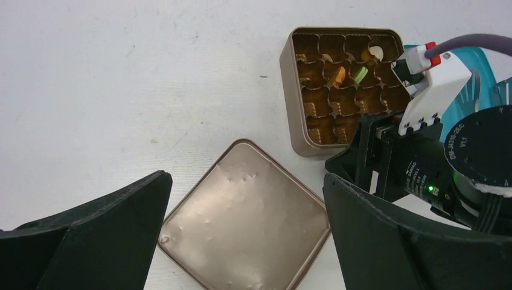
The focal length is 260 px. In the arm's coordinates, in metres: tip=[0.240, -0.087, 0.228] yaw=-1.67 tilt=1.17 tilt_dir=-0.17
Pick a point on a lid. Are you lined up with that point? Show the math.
Lid: at (244, 234)
Going straight down, the gripper lands at: (224, 203)
Gap right in the picture ≈ 0.029 m
Gap up in the picture ≈ -0.039 m
Picture right, in the arm's axes = (cos(yaw), sin(yaw)) = (cos(-1.67), sin(-1.67)) = (-0.099, -0.995)
Picture up, in the arm's axes = (-sin(yaw), cos(yaw)) = (0.995, -0.099)
Move = gap right * picture right + gap up * picture up = 0.029 * (-0.099, -0.995) + (-0.039) * (0.995, -0.099) = (-0.042, -0.025) m
Goal = tip + move = (0.240, -0.087) + (-0.042, -0.025) = (0.198, -0.112) m
Length of the move = sqrt((-0.042)^2 + (-0.025)^2) = 0.049 m
Lined up (within 0.02 m)? 0.049 >= 0.02, so no
